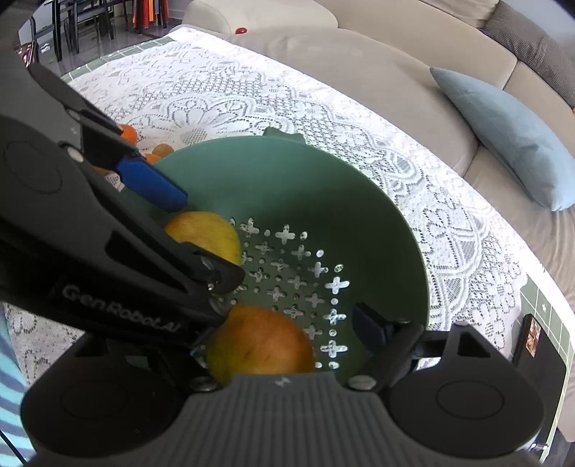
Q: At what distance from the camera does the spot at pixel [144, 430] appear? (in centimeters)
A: Its depth is about 3.8 cm.
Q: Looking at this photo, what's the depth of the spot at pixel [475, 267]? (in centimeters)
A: The spot at pixel [475, 267] sits about 25.9 cm away.
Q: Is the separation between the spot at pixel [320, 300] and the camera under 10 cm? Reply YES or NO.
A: NO
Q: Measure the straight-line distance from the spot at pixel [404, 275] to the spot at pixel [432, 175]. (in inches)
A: About 10.0 in.
